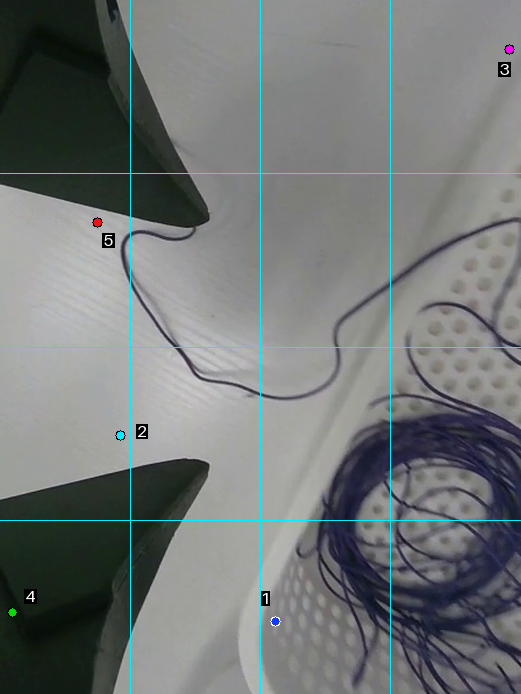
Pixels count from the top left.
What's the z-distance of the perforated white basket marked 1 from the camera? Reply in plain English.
Maybe 0.220 m.

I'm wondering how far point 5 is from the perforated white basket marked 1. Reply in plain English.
Just about 0.229 m.

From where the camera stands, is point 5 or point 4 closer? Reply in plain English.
Point 4, it seems.

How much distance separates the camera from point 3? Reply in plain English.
It's about 0.213 m away.

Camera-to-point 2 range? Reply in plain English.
Roughly 0.283 m.

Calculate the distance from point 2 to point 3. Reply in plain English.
Approximately 0.291 m.

